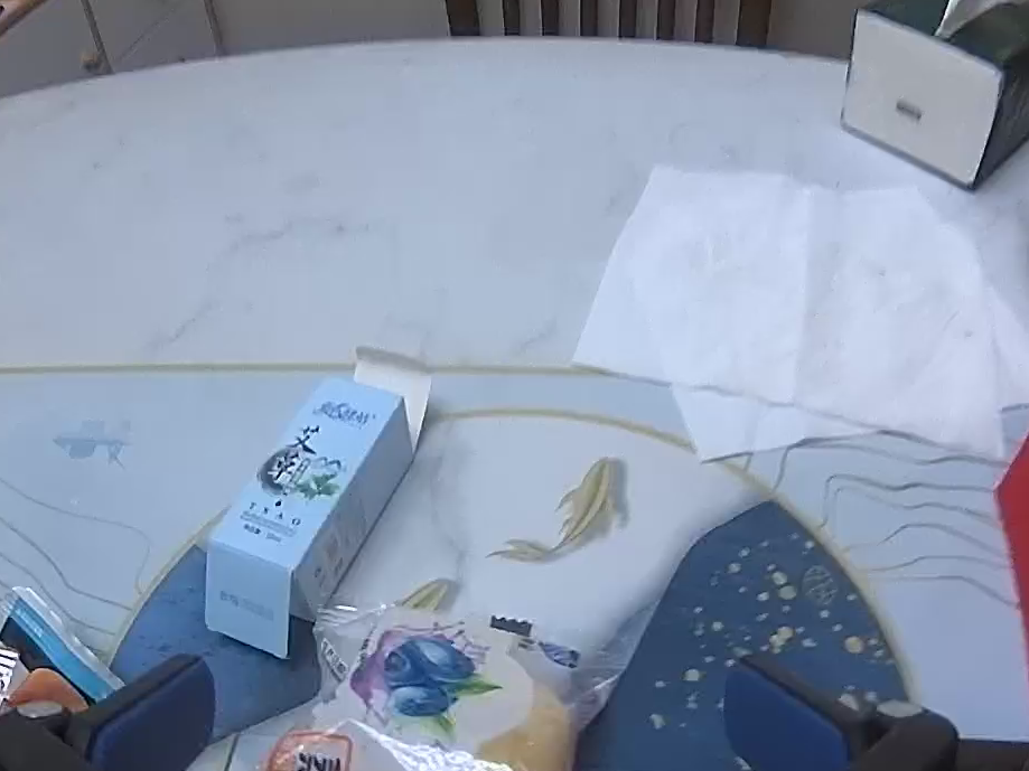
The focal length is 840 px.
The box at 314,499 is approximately 3.9 centimeters in width.
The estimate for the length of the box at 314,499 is 8.8 centimeters.
